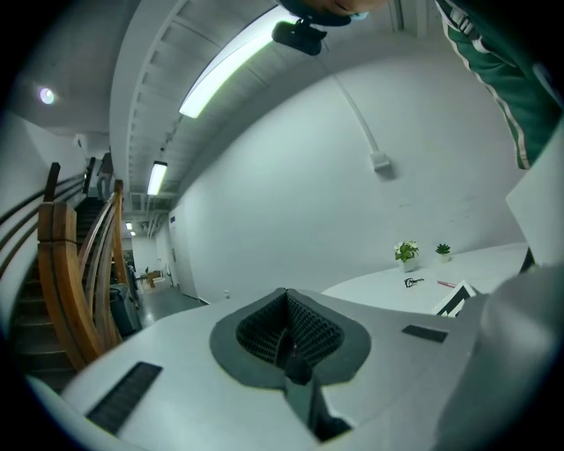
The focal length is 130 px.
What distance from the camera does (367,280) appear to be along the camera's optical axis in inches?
22.81

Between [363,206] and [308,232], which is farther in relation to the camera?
[308,232]

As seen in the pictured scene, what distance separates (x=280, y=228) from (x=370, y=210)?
631mm

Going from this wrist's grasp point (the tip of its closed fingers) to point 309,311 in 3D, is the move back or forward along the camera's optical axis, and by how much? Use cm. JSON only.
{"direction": "back", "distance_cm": 3.8}

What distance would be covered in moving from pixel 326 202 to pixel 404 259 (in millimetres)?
538

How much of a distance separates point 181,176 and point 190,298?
261.5cm

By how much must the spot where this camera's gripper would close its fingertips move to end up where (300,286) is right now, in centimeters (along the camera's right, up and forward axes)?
(11.8, -42.6, 83.7)

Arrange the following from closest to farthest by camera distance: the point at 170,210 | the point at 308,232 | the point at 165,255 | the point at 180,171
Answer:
the point at 308,232 → the point at 180,171 → the point at 170,210 → the point at 165,255

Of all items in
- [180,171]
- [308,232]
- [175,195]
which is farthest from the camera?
[175,195]

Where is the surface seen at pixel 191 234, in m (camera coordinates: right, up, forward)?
(-1.605, -0.202, 2.051)

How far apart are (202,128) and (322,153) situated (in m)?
1.657

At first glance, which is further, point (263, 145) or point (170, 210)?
point (170, 210)

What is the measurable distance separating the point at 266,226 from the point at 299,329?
1038 millimetres

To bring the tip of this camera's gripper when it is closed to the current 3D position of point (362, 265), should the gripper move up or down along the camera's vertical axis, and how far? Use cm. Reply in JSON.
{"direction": "down", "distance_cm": 19.9}

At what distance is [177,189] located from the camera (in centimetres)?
247.2

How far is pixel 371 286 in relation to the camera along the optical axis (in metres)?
0.502

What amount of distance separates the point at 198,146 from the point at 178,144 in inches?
12.20

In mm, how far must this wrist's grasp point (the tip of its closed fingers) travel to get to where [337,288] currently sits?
599

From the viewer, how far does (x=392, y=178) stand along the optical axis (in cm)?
59.4

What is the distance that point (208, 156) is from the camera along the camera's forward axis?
1664mm

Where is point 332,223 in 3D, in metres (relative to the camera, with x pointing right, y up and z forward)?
(0.301, -0.001, 0.804)

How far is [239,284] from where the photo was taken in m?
1.368

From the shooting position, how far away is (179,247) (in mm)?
2438

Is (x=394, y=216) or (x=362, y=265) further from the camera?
(x=362, y=265)

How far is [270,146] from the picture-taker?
3.434 ft

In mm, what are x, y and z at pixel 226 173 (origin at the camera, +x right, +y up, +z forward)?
(-662, 562, 1405)

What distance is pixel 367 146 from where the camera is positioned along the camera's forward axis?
650mm
